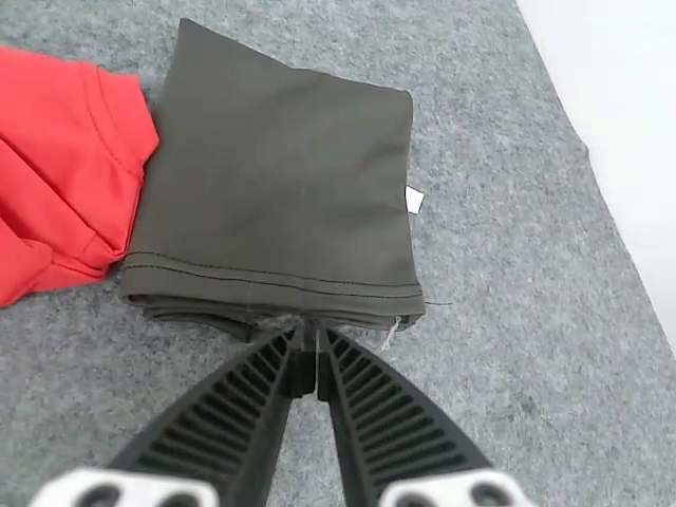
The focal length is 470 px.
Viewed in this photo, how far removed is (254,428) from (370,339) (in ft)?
0.617

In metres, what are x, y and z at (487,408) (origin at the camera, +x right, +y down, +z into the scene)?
(0.087, 0.097, 0.302)

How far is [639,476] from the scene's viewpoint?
13.61 inches

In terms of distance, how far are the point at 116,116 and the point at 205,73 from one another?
0.220 feet

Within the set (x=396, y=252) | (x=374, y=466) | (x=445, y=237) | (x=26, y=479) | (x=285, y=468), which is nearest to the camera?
(x=374, y=466)

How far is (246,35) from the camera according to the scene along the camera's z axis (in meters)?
0.312

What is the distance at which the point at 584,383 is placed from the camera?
35.3 centimetres

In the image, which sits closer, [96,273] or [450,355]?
[96,273]

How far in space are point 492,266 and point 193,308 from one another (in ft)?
0.734

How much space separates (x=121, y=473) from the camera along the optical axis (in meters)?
0.071

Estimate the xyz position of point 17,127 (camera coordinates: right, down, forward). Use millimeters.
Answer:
(-137, -52, 196)

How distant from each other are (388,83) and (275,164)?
5.88 inches

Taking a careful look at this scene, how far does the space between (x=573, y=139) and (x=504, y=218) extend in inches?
5.95

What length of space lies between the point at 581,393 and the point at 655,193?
19.5 centimetres

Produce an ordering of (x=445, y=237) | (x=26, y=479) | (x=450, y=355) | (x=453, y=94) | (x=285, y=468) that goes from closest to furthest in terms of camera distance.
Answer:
(x=26, y=479) → (x=285, y=468) → (x=450, y=355) → (x=445, y=237) → (x=453, y=94)

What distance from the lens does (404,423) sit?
9.0 cm

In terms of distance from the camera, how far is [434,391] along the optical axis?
287mm

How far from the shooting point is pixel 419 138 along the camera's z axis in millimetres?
360

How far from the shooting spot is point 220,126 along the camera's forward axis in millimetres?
253

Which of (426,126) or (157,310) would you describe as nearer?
(157,310)

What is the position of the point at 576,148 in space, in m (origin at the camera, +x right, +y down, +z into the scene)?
(0.218, -0.101, 0.459)

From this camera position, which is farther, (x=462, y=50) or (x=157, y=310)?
(x=462, y=50)

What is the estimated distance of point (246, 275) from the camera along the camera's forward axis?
22.1 centimetres
